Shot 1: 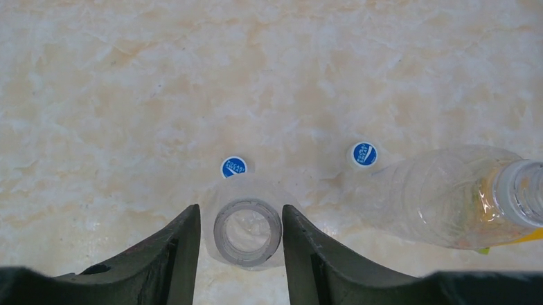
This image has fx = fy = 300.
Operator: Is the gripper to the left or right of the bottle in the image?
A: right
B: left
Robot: B
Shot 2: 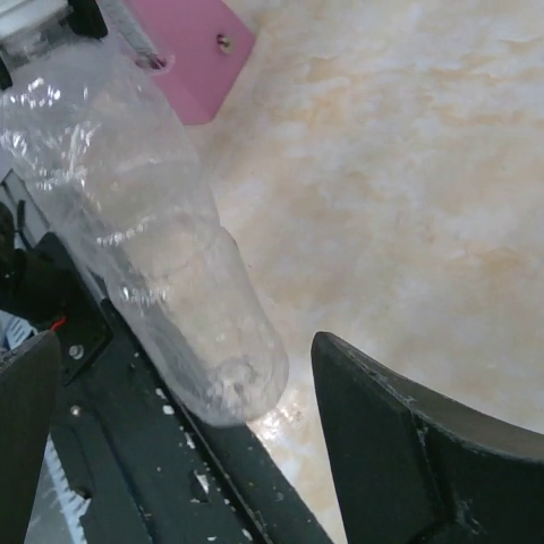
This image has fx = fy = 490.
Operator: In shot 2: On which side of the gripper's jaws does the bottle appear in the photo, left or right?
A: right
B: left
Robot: B
